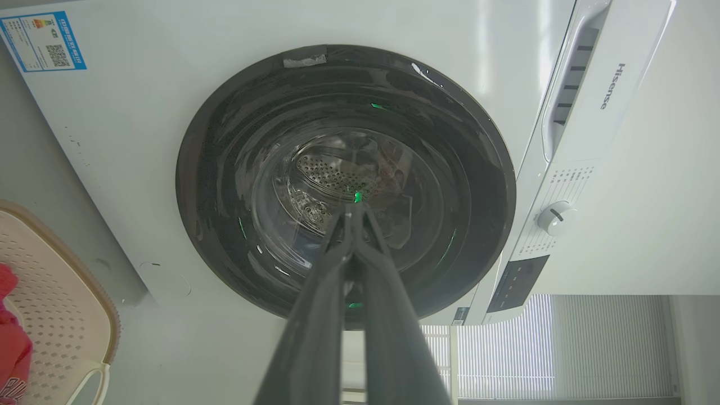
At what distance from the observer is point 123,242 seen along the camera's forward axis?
52.8 cm

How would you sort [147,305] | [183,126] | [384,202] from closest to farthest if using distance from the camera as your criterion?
[183,126], [384,202], [147,305]

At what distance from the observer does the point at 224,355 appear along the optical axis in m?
0.910

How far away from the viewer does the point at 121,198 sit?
1.531ft

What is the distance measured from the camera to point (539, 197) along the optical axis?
0.428 metres

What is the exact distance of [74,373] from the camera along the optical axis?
1.160ft

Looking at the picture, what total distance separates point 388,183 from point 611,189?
399mm

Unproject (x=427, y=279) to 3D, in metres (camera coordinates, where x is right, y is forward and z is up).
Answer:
(0.120, 0.480, -0.149)

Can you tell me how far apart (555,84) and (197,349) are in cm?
106.1

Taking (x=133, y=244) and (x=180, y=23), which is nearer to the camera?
(x=180, y=23)

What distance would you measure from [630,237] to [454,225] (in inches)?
16.36

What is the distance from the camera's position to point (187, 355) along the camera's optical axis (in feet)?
2.496

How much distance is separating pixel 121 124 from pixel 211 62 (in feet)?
0.606

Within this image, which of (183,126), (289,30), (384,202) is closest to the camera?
(289,30)

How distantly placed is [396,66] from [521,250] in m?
0.407

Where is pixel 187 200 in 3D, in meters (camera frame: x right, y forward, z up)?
(-0.254, 0.404, -0.009)

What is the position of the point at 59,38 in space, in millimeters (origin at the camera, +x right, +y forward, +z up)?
(-388, 328, 202)

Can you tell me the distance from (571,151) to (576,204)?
117 millimetres

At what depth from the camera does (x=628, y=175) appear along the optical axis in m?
0.451

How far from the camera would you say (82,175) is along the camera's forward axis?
448 millimetres

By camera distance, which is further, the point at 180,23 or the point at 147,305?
the point at 147,305

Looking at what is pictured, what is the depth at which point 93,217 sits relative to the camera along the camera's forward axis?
0.497m

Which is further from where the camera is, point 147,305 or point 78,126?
point 147,305
